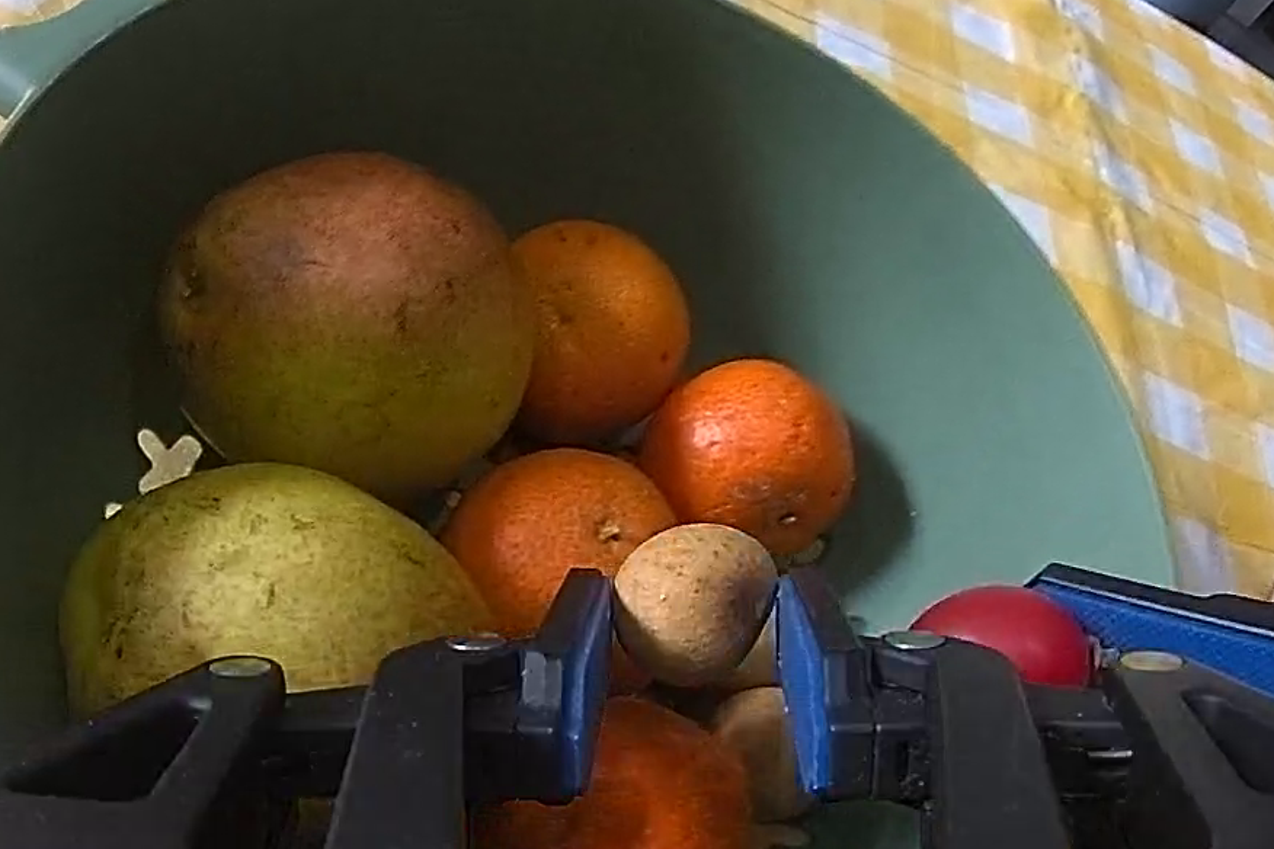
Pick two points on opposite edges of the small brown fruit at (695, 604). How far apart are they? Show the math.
Actual span ≈ 2.4 cm
Edges: (695, 524), (695, 692)
Span in the image = 692 − 524 = 168 px
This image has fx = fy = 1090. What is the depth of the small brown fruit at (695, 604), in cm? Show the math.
Depth = focal length × actual span / span in the image = 1090 × 2.4 / 168 = 15.6 cm
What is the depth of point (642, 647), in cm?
14.8
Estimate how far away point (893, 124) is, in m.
0.213
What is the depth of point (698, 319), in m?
0.243
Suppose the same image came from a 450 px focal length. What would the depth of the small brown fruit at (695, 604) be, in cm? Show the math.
Depth = focal length × actual span / span in the image = 450 × 2.4 / 168 = 6.4 cm
